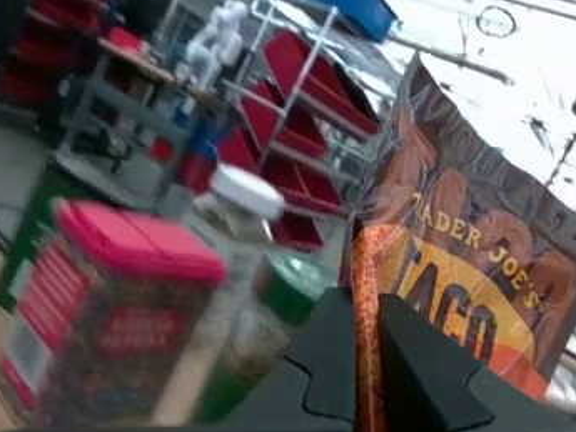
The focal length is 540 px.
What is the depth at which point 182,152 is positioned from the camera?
3538 mm

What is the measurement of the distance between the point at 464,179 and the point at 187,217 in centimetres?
22.1

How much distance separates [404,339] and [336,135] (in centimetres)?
376.7

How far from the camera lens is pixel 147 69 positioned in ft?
12.457

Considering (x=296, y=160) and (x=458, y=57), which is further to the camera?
(x=458, y=57)

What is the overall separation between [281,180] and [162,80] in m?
1.173

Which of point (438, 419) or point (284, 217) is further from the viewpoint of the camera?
point (284, 217)

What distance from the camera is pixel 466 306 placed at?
126mm

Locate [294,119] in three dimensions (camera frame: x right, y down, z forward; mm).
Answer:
(44, -573, 3208)

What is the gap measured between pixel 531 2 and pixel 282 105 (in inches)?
65.27

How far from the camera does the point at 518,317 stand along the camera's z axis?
0.130 m

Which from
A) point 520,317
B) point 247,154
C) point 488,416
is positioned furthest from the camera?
point 247,154

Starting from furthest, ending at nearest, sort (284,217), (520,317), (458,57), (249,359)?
(458,57)
(284,217)
(249,359)
(520,317)

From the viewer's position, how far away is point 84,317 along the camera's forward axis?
0.199 m

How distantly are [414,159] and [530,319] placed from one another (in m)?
0.050

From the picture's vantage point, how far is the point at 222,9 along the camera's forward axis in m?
3.453

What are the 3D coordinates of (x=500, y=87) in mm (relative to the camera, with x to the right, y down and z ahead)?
(1864, -1128, 4651)

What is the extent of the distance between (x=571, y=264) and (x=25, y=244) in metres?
0.243

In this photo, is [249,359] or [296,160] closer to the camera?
[249,359]

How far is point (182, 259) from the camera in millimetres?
221

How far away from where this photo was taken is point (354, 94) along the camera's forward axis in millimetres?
3535

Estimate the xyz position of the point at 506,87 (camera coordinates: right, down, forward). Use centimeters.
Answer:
(191.2, -112.2, 462.3)

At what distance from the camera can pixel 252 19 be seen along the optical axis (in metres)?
3.471
